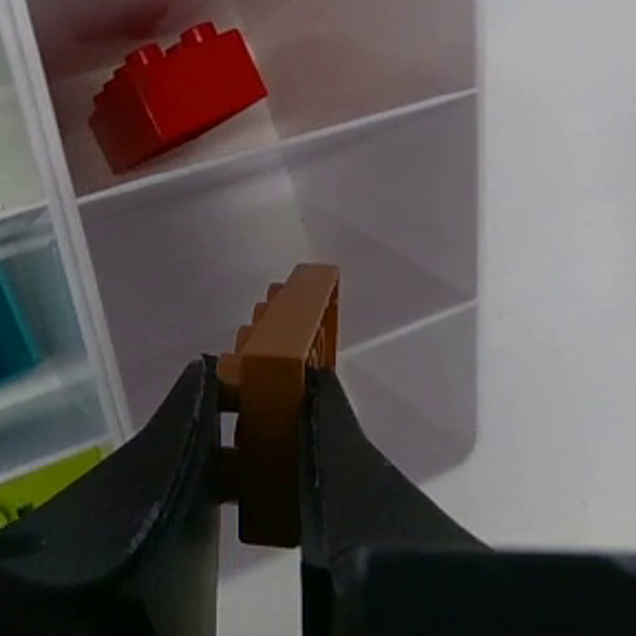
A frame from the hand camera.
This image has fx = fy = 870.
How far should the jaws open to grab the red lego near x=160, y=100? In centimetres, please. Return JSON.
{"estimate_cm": 2.5}
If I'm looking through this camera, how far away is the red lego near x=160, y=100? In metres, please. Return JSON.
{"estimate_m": 0.215}
